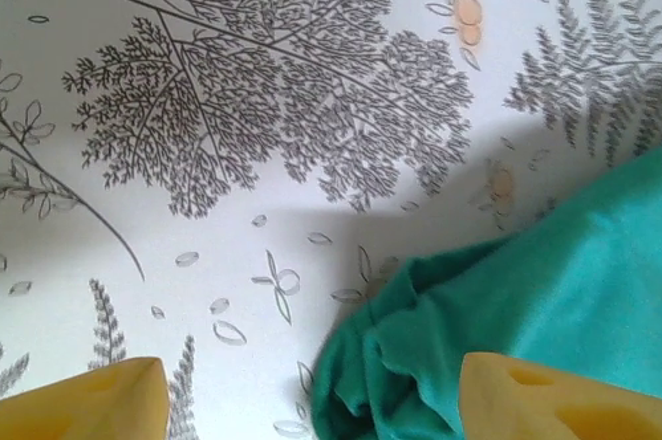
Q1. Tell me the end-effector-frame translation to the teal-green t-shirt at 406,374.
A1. 25 mm to the right; 30 mm down; 30 mm forward

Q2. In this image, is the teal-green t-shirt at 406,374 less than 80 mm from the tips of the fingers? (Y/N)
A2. Y

